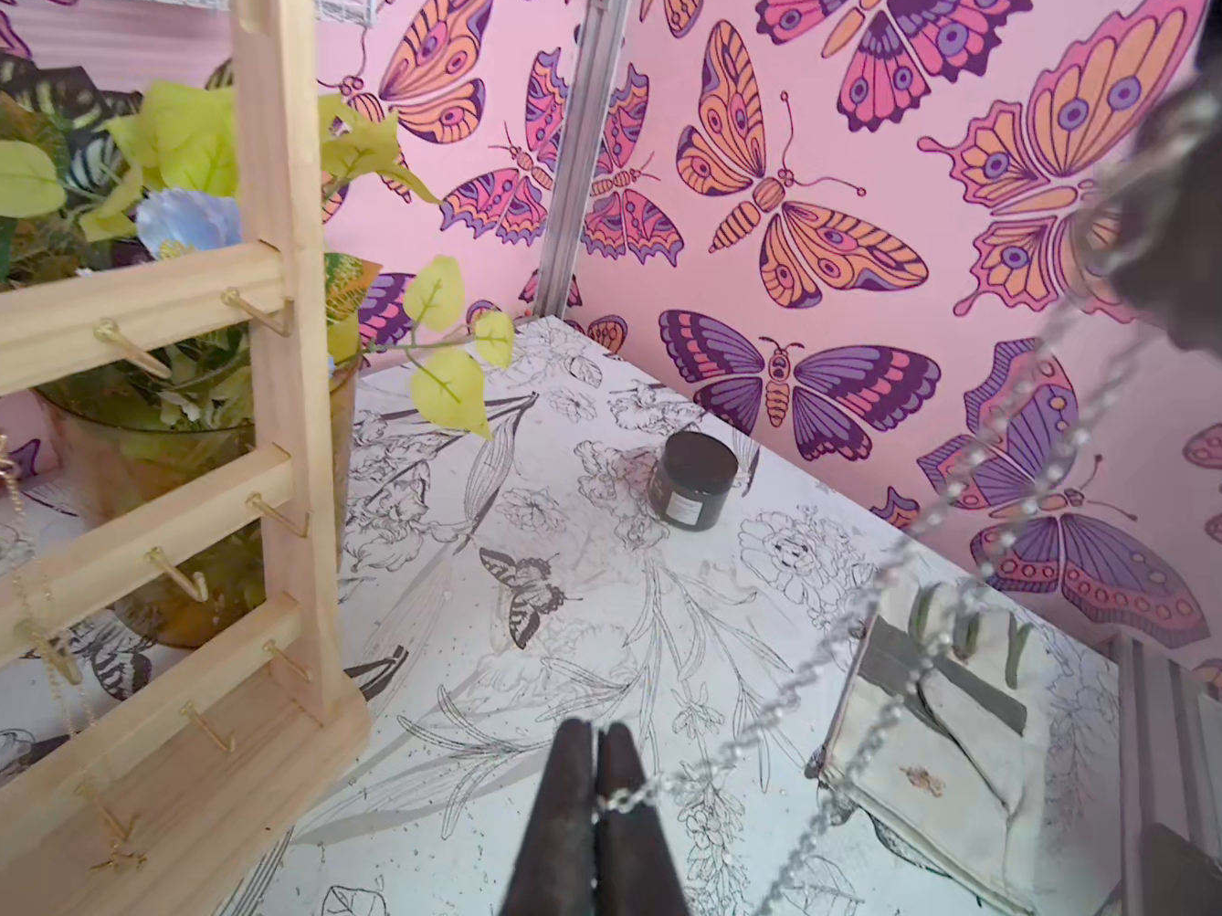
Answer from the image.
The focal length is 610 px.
Q: To swap the places of the hook at (288, 310) and the dark jar at (695, 470), which way in the image must the hook at (288, 310) move, right or left?
A: right
Q: Which piece, right or left, would the hook at (288, 310) land in if the picture were sliced top to bottom at a point between the hook at (288, 310) and the dark jar at (695, 470)?
A: left
Q: To stretch a string straight from the camera to one object, which needs the shorter string, the hook at (288, 310) or the dark jar at (695, 470)?
A: the hook
Q: If the two objects were actually the same size, which would look bigger in the image, the dark jar at (695, 470) or the hook at (288, 310)?
A: the hook
